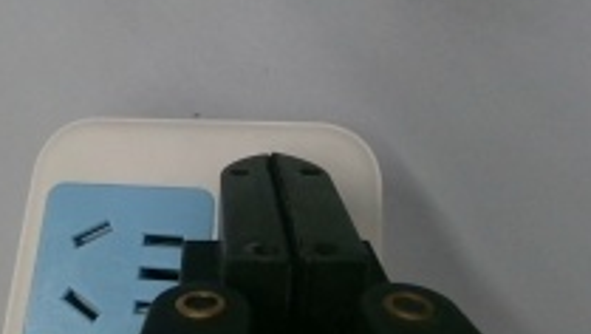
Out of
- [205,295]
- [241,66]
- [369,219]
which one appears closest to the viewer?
[205,295]

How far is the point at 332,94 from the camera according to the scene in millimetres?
156

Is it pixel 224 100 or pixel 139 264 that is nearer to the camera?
pixel 139 264

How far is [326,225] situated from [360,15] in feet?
0.313

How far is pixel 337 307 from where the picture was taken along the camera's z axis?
0.075 m

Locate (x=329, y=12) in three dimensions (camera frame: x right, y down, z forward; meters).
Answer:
(0.008, -0.041, 0.164)

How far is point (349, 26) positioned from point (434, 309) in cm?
10.4

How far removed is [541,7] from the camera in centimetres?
16.2

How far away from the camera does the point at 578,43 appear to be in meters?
0.158

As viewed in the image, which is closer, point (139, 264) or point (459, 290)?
point (139, 264)

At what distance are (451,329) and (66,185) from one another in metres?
0.082

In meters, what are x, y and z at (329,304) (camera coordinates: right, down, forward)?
(0.004, 0.016, 0.075)

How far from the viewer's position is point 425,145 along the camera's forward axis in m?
0.151

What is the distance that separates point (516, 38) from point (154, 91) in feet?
0.299

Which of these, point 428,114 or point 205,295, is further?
point 428,114

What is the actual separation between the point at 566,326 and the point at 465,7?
0.079m

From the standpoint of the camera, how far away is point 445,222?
14.5cm

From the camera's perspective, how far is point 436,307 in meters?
0.073

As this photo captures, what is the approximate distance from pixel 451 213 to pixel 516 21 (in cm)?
5.3

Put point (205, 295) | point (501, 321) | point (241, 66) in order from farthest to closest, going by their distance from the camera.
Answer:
point (241, 66), point (501, 321), point (205, 295)

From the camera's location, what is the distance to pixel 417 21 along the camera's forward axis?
0.531ft

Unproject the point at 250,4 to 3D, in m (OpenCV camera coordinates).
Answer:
(-0.013, -0.044, 0.166)

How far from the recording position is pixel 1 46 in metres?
0.165
